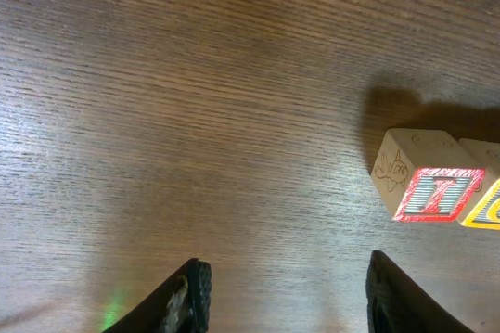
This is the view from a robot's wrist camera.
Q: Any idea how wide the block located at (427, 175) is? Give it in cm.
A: 4.6 centimeters.
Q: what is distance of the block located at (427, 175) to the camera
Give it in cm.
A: 11.6 centimeters.
